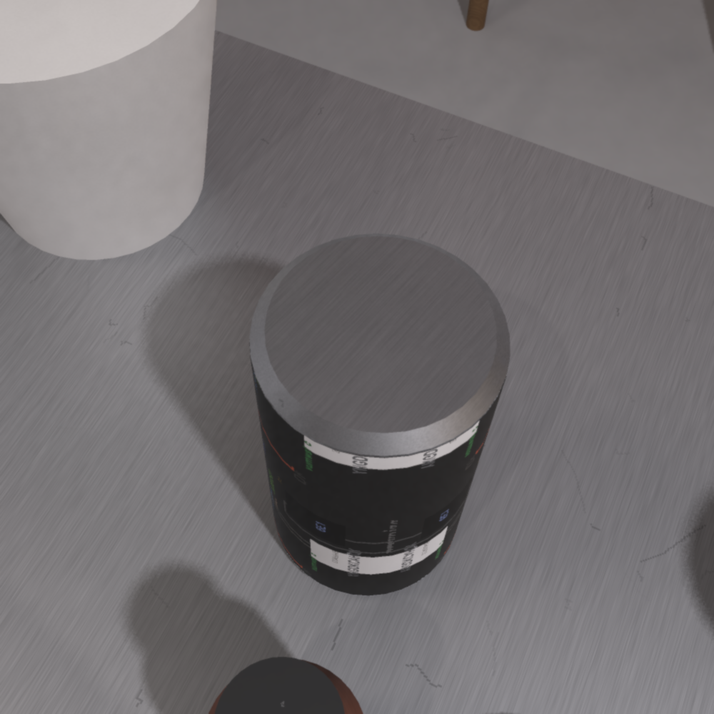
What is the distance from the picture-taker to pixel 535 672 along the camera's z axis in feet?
1.018

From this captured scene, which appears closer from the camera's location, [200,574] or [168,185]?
[200,574]

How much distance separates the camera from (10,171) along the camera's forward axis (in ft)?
1.087

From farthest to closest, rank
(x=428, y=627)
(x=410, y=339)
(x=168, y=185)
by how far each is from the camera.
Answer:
(x=168, y=185)
(x=428, y=627)
(x=410, y=339)

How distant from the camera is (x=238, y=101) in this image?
441 mm

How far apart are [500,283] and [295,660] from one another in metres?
0.213

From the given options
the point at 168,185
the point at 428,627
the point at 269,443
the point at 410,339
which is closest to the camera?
the point at 410,339

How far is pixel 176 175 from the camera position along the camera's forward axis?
0.368m

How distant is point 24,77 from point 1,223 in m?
0.130

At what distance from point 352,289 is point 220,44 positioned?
0.879 feet

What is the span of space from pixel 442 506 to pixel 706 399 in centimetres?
15.3

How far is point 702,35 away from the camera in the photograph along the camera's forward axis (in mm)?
1388

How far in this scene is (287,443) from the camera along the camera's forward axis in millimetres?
236

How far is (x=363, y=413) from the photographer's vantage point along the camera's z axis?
0.221 meters

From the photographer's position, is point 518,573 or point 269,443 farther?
point 518,573

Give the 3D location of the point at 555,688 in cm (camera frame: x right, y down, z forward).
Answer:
(6.5, 10.9, 30.8)

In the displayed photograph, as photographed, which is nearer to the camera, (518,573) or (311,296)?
(311,296)

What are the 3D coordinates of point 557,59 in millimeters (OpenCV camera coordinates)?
(291, -431, 1354)

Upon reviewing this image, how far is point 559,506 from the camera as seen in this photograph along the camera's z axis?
34.0 cm

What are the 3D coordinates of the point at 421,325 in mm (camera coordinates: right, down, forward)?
(16, -8, 234)

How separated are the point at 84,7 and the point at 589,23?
123.8cm

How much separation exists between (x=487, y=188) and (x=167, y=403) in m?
0.171

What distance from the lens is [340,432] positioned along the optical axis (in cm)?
21.9
